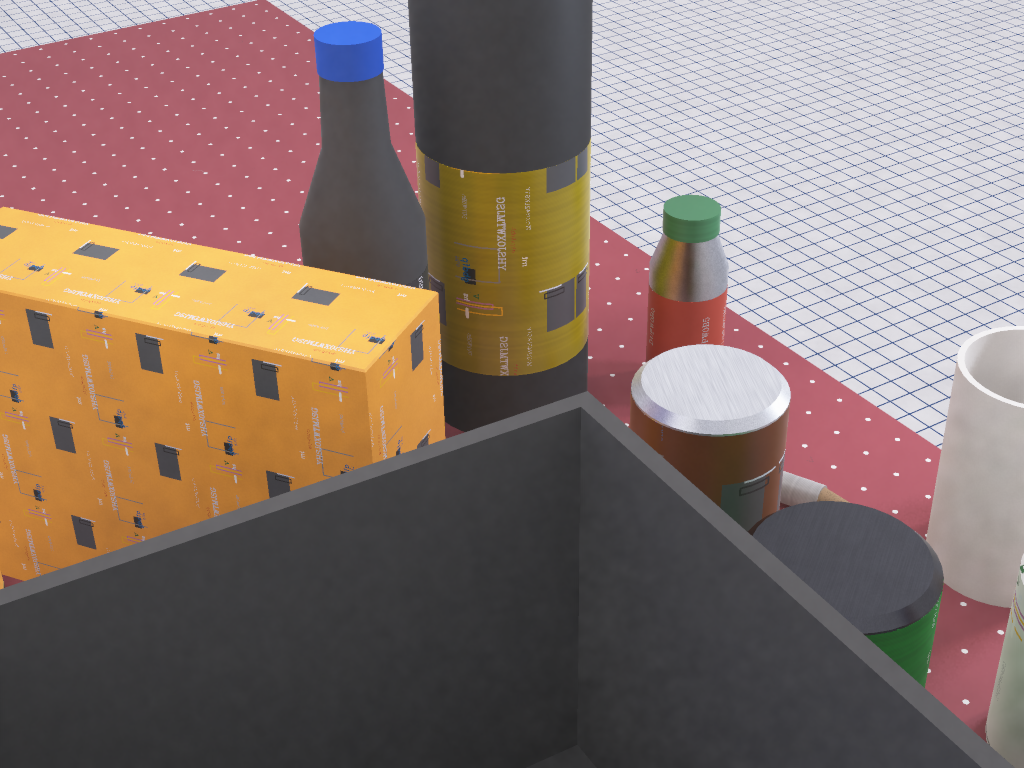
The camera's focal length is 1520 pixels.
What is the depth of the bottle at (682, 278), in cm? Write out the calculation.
True span ≈ 4.1 cm
Endpoints: (649, 277), (727, 280)
Apparent span = sqrt((727 - 649)^2 + (280 - 277)^2) = 78 px
Depth = focal length * true span / apparent span = 1520 * 4.1 / 78 = 79.9 cm
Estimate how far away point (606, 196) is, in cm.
307.1
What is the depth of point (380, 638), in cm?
53.5
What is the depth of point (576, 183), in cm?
74.8
